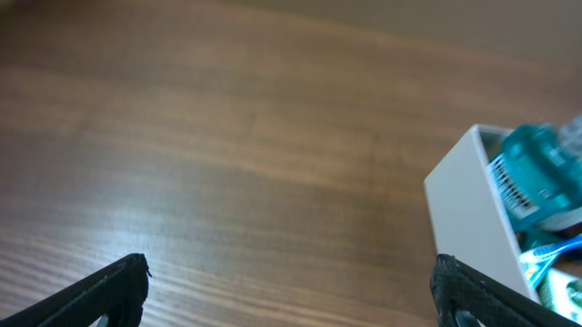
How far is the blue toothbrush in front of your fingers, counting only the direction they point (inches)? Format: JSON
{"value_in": 5.6}
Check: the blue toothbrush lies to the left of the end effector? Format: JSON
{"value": false}
